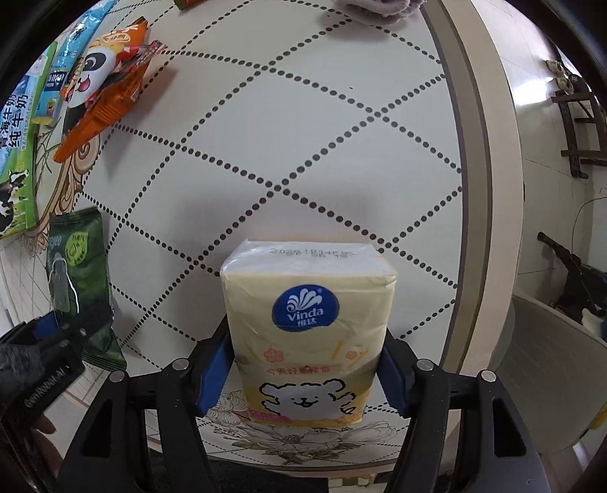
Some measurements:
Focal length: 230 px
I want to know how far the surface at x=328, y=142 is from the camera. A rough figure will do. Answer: 10 centimeters.
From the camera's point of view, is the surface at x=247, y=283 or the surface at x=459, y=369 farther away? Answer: The surface at x=459, y=369.
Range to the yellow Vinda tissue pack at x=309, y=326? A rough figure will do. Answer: 8 centimeters.
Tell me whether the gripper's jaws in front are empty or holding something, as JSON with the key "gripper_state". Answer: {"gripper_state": "holding something"}
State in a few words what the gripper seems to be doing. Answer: Grasping a tissue pack
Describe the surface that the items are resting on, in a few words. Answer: White tabletop with dotted diamond pattern
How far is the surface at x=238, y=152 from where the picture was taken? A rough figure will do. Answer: 10 centimeters.
